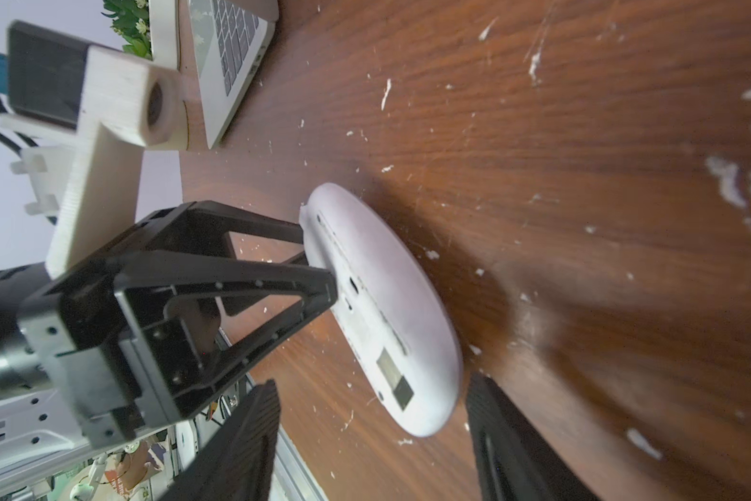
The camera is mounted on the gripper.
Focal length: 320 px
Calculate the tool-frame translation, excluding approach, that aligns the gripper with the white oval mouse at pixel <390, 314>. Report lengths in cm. Right 1.0 cm; up 0.5 cm.
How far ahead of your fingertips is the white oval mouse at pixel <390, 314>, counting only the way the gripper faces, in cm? About 2.8 cm.
